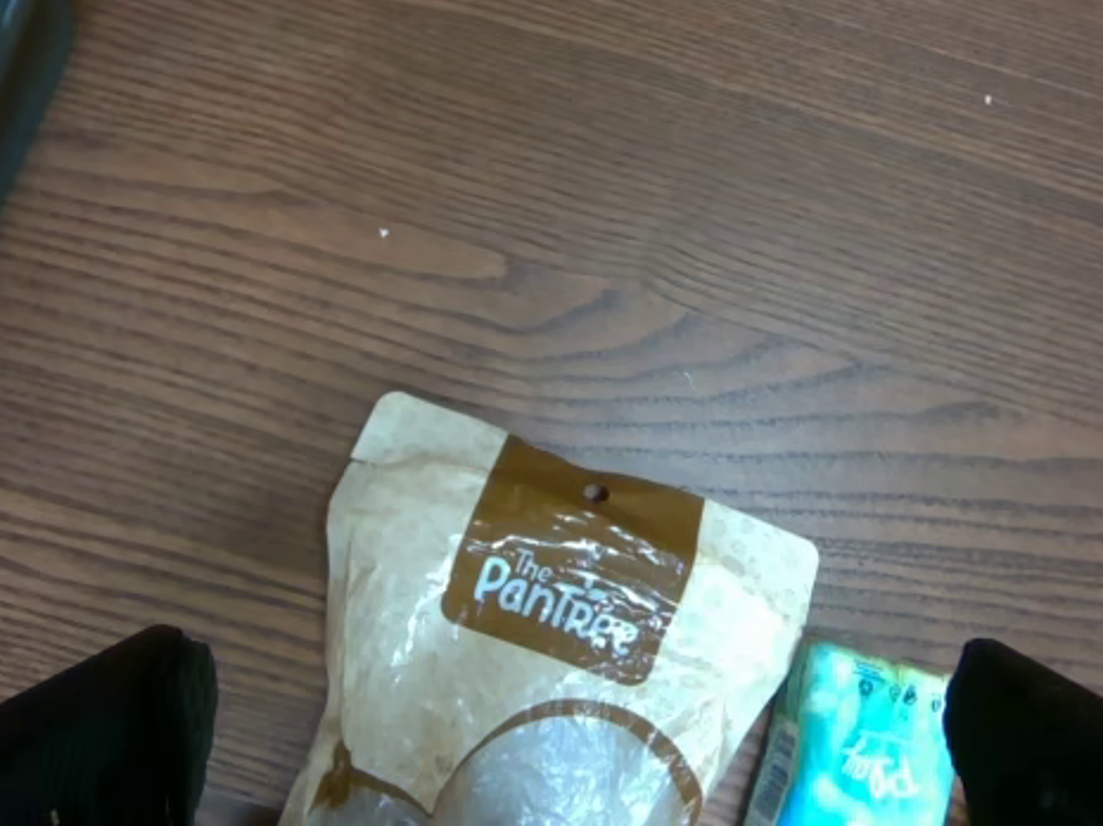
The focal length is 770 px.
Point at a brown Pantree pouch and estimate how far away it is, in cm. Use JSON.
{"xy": [568, 608], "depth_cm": 22.9}
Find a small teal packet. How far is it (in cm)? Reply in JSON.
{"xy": [859, 770], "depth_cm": 22.9}
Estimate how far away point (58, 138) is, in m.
0.263
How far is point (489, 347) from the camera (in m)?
0.267
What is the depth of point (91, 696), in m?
0.075
